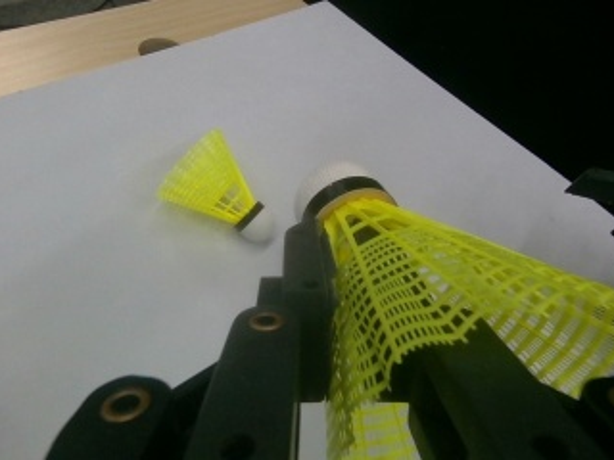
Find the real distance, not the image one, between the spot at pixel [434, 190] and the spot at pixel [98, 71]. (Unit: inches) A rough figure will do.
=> The spot at pixel [434, 190] and the spot at pixel [98, 71] are 13 inches apart.
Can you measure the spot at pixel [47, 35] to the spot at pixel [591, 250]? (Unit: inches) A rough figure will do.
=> A string stretched from the spot at pixel [47, 35] to the spot at pixel [591, 250] would measure 23 inches.
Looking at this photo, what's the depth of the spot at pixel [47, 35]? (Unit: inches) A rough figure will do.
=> As far as I can tell, the spot at pixel [47, 35] is 15 inches from the camera.
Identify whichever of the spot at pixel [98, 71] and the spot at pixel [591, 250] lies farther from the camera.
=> Of the spot at pixel [98, 71] and the spot at pixel [591, 250], the one farther from the camera is the spot at pixel [591, 250].
